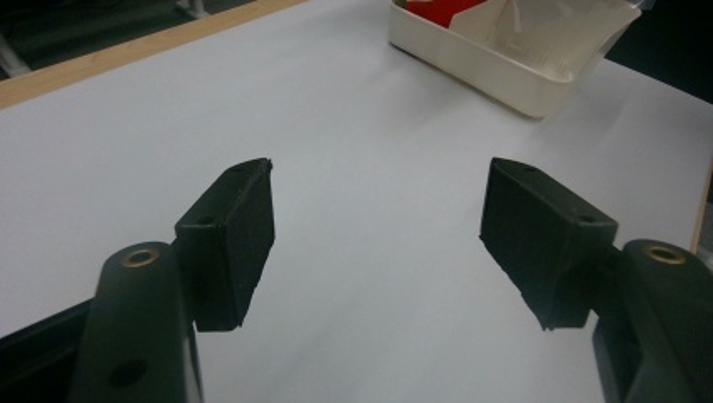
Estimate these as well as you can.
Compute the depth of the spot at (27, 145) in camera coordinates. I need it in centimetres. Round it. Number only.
28
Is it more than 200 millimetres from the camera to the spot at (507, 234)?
no
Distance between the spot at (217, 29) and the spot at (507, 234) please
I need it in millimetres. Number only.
449
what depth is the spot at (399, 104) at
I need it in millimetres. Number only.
372
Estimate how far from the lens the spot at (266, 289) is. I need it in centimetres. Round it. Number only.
23
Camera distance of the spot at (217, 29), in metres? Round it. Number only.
0.43
